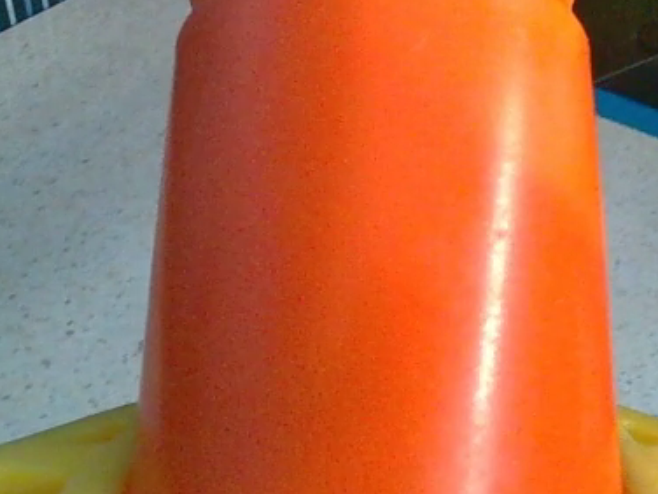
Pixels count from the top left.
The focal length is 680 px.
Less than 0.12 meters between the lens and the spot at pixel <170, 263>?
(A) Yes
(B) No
A
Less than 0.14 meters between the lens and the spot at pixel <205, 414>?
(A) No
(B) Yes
B
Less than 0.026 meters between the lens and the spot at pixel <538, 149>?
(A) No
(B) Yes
A
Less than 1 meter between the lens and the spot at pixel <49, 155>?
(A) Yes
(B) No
A
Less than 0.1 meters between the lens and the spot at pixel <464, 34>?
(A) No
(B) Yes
B
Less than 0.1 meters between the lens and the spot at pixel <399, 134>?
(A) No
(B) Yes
B
